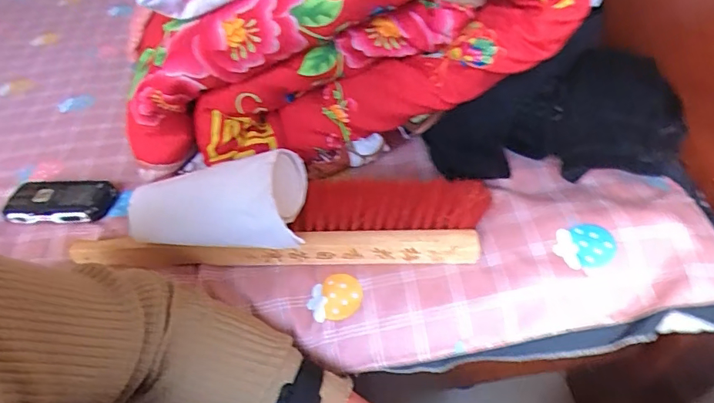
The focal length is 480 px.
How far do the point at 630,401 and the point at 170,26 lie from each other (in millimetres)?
829

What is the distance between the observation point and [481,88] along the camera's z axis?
1.543 ft

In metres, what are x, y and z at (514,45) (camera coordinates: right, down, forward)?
(0.141, -0.139, 0.429)

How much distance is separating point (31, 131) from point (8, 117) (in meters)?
0.08

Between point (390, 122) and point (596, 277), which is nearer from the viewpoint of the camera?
point (596, 277)

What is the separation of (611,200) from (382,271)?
0.24 meters

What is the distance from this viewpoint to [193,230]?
1.427ft

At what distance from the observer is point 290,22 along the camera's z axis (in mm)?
409

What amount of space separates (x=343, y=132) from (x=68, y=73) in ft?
1.90

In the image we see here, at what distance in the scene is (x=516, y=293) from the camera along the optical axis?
41.7 centimetres

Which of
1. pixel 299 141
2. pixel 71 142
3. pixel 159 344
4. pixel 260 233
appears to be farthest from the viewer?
pixel 71 142

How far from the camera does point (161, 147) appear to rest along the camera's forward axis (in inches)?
19.40

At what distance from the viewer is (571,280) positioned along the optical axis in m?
0.42

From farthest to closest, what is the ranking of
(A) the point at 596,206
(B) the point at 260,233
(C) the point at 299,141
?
(C) the point at 299,141 → (A) the point at 596,206 → (B) the point at 260,233

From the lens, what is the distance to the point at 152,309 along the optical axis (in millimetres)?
371

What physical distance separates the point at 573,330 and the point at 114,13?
1.02m

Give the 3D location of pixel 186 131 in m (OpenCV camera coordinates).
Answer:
(-0.173, -0.071, 0.491)

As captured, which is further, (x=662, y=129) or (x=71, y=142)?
(x=71, y=142)

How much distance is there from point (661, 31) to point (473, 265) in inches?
14.20

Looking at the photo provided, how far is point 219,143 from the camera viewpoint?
1.602ft

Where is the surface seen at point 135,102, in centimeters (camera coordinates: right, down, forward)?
(-20.4, -9.2, 44.7)

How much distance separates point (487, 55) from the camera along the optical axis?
1.440 feet

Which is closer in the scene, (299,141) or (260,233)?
(260,233)
